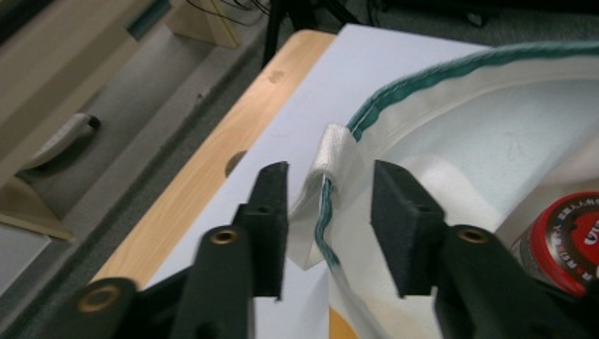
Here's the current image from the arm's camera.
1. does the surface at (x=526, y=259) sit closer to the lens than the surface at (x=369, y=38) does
Yes
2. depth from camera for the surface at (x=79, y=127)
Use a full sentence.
The range from the camera to the surface at (x=79, y=127) is 154.5 centimeters.
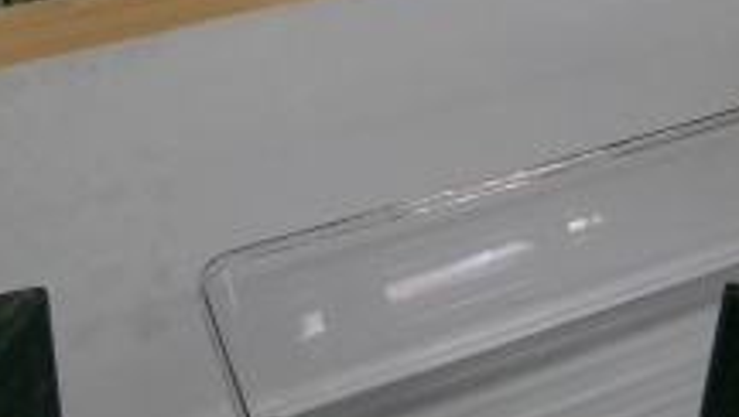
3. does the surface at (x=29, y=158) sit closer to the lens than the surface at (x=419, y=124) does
Yes
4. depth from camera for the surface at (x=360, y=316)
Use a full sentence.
The range from the camera to the surface at (x=360, y=316) is 33.8 centimeters.
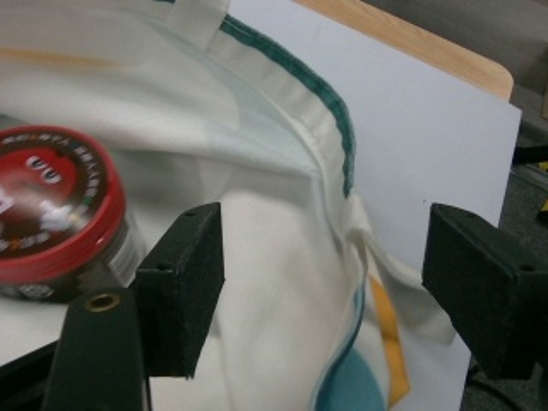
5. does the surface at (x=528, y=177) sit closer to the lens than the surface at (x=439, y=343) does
No
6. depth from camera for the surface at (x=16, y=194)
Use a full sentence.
The range from the camera to the surface at (x=16, y=194) is 14.0 centimeters.
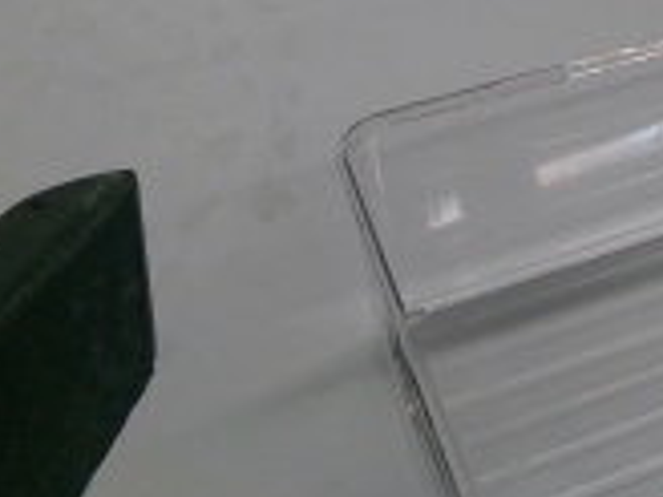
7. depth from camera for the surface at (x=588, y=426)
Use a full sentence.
The range from the camera to the surface at (x=588, y=426) is 26.3 centimeters.
